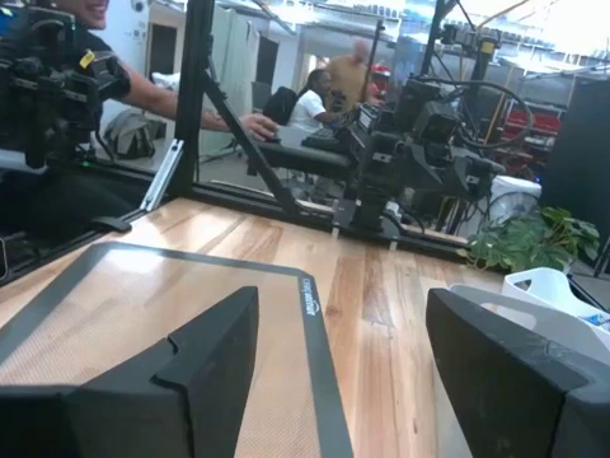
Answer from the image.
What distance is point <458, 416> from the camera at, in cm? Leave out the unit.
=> 9
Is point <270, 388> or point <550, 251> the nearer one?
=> point <270, 388>
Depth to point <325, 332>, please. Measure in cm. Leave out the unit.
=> 45
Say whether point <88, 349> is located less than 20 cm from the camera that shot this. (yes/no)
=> no
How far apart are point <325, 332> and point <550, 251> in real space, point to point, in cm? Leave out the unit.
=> 43
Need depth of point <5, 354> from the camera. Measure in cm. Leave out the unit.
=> 33
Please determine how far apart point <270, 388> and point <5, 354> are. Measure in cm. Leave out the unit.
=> 21
